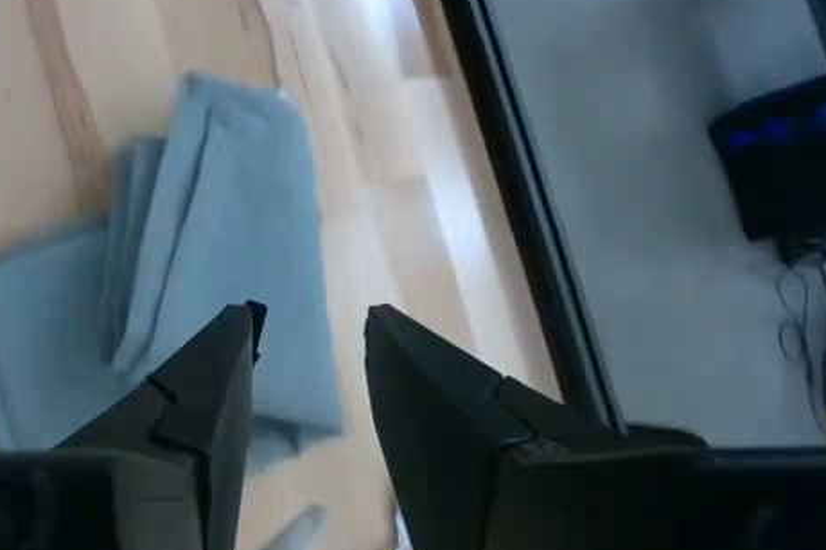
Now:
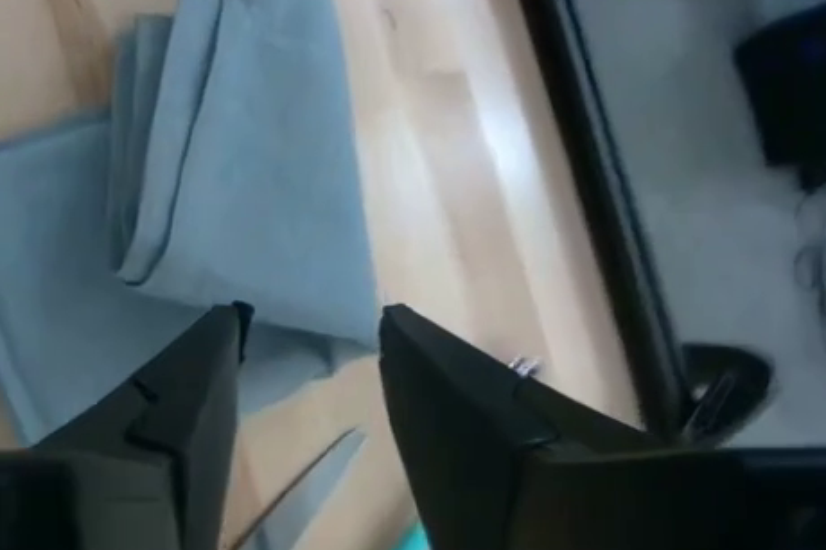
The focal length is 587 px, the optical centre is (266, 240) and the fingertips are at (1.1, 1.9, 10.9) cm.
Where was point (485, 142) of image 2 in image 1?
[444, 240]
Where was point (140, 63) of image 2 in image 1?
[136, 176]
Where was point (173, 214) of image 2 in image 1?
[158, 313]
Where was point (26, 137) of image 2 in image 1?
[34, 244]
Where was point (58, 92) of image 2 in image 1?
[63, 202]
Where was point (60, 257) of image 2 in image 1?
[58, 348]
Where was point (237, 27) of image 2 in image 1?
[220, 148]
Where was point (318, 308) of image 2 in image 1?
[286, 396]
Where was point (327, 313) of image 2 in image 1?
[294, 401]
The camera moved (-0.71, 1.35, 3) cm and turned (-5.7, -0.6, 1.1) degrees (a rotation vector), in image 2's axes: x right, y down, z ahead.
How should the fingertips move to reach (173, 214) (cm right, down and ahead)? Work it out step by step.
In image 1: (158, 313)
Lens distortion: small
Without the rotation = (158, 313) rotated by (5.7, 0.6, -1.1) degrees = (166, 256)
Shift in y = 256 − 214 = 42 px
Pixels from centre = 256 − 240 = 16 px
Depth = (focal length × move down − pixels from centre × move ahead) / shift = (587 × 1.35 − 16 × 3) / 42 = (792.45 − 48) / 42 = 744.45 / 42 = 17.7 cm
Right of the camera = (x − centre x) × depth / focal length = (173 − 266) × 17.7 / 587 = -2.8 cm
Down from the camera = (y − centre y) × depth / focal length = (214 − 240) × 17.7 / 587 = -0.8 cm
Offset = (right, down, depth) − fingertips = (-2.8, -0.8, 17.7) − (1.1, 1.9, 10.9) = (-3.9, -2.7, 6.8) cm
If I closed now, would that point be between the fingertips? no
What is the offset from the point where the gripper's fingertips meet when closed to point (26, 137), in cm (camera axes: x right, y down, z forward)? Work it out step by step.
In image 1: (34, 244)
Lens distortion: small
Without the rotation = (34, 244) rotated by (5.7, 0.6, -1.1) degrees = (40, 190)
Shift in y = 190 − 137 = 53 px
Pixels from centre = 190 − 240 = -50 px
Depth = (focal length × move down − pixels from centre × move ahead) / shift = (587 × 1.35 − (-50) × 3) / 53 = (792.45 − (-150)) / 53 = 942.45 / 53 = 17.8 cm
Right of the camera = (x − centre x) × depth / focal length = (26 − 266) × 17.8 / 587 = -7.3 cm
Down from the camera = (y − centre y) × depth / focal length = (137 − 240) × 17.8 / 587 = -3.1 cm
Offset = (right, down, depth) − fingertips = (-7.3, -3.1, 17.8) − (1.1, 1.9, 10.9) = (-8.4, -5.0, 6.9) cm
If I closed now, would that point be between the fingertips? no
